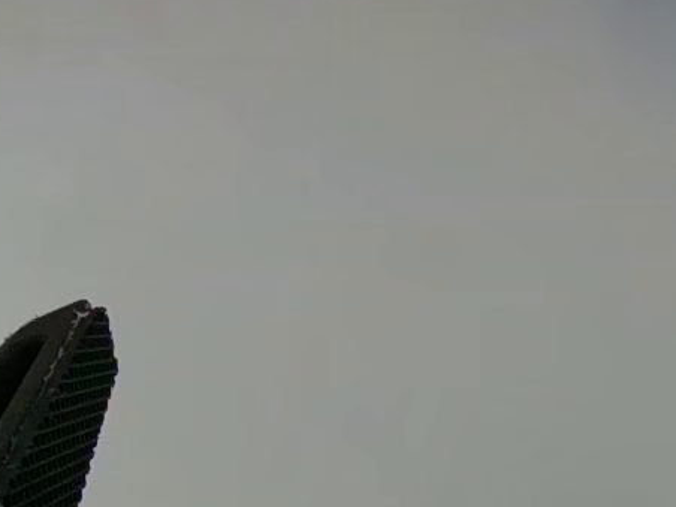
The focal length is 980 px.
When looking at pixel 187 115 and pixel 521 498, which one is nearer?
pixel 521 498

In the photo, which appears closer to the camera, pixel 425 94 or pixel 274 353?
pixel 274 353

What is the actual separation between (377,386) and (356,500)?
0.043m

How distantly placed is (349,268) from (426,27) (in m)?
0.181

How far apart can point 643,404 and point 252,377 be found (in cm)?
11.6

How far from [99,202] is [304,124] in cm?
9.0

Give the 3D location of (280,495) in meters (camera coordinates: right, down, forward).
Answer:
(-0.015, 0.065, 0.257)

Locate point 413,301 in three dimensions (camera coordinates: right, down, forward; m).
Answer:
(0.025, 0.016, 0.317)

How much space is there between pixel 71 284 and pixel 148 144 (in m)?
0.087

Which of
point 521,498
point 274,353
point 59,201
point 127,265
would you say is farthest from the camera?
point 59,201

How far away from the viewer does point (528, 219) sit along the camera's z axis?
34.8 centimetres

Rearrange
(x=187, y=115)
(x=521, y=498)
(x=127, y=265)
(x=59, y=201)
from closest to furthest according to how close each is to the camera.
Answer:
(x=521, y=498)
(x=127, y=265)
(x=59, y=201)
(x=187, y=115)

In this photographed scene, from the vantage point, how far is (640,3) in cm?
48.1

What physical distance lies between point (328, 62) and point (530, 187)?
127 millimetres

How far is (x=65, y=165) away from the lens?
39.0 cm

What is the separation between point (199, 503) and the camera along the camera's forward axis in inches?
10.11

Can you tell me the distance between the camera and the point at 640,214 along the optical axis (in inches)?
13.71

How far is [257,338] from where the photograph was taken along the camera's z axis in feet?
1.005

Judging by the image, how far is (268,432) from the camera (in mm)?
275

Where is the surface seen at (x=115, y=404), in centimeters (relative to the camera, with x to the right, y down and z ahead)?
(-6.5, 4.5, 28.7)

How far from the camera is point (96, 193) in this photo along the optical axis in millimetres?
374

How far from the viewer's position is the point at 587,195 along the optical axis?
35.8 cm
